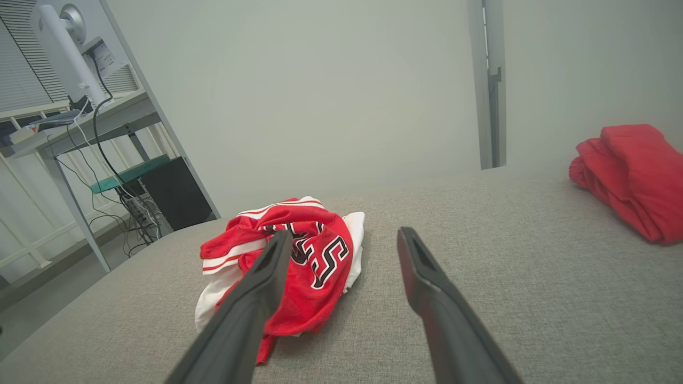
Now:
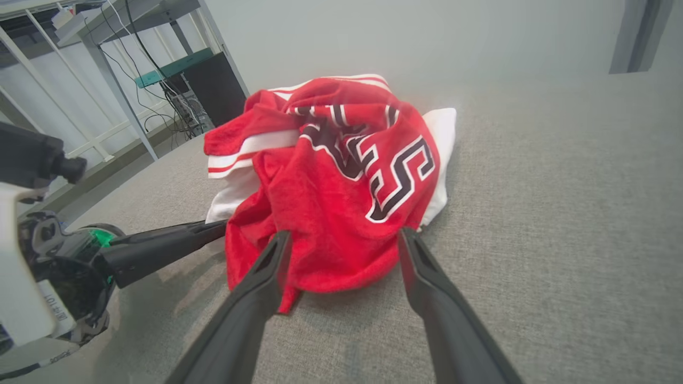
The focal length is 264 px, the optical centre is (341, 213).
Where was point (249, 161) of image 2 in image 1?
[236, 260]
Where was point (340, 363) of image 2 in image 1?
out of view
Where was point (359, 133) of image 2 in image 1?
[303, 237]
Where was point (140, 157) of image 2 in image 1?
[82, 260]
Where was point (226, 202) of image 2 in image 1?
[215, 291]
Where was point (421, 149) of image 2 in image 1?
[339, 243]
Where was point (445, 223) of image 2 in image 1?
[362, 285]
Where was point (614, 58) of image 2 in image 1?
[481, 154]
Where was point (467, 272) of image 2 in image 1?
[375, 312]
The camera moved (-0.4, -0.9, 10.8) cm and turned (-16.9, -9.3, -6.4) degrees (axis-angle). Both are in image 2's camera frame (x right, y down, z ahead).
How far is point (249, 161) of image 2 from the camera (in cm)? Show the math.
Match in image 1: (236, 260)
Lens distortion: small
With the camera's turn undone = (236, 260) rotated by (16.9, 9.3, 6.4) degrees = (283, 172)
Parallax in x = 283 - 249 = 34 px
Pixels from centre = 283 - 341 = -58 px
Depth = (focal length × move right - pixels from centre × move ahead) / parallax = (264 × (-0.4) - (-58) × 10.8) / 34 = (-105.6 - (-626.4)) / 34 = 520.8 / 34 = 15.3 cm
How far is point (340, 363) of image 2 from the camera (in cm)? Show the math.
Match in image 1: out of view, so can't triangulate
Depth by eye ≈ 13.7 cm
